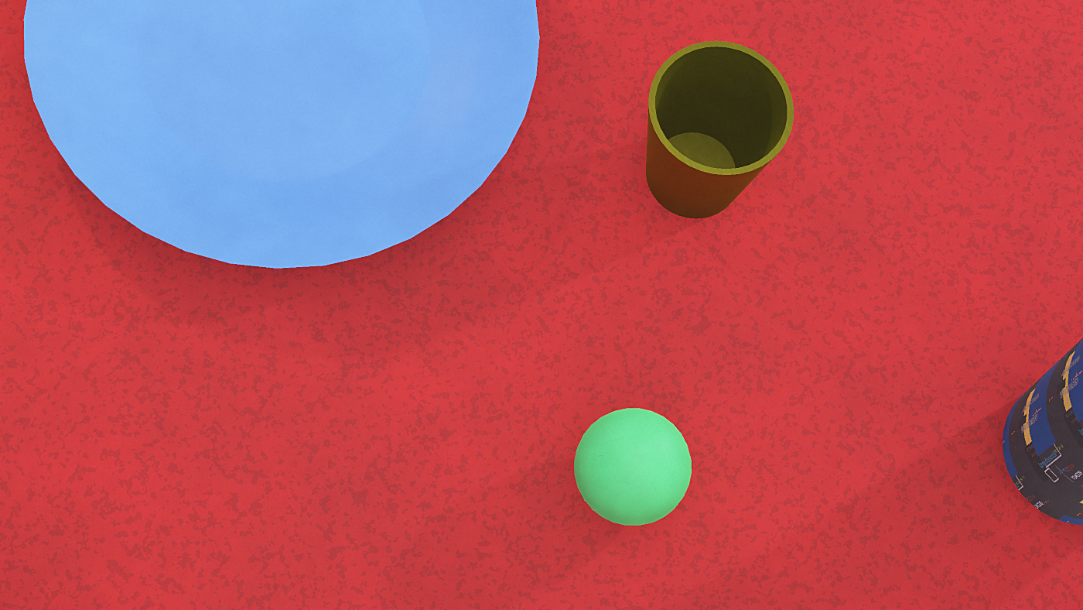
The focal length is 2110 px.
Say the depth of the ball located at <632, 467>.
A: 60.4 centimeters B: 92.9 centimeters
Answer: B: 92.9 centimeters
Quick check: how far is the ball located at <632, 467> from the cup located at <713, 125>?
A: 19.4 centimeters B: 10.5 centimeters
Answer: A: 19.4 centimeters
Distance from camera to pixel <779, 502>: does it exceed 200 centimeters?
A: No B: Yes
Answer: A: No
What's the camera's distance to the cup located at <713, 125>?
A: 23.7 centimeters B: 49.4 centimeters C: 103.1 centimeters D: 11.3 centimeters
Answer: C: 103.1 centimeters
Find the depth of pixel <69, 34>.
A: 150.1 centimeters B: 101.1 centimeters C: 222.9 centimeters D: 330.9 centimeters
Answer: B: 101.1 centimeters
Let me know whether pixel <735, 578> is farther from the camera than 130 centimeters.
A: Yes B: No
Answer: B: No
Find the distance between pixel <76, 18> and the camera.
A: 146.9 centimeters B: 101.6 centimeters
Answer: B: 101.6 centimeters
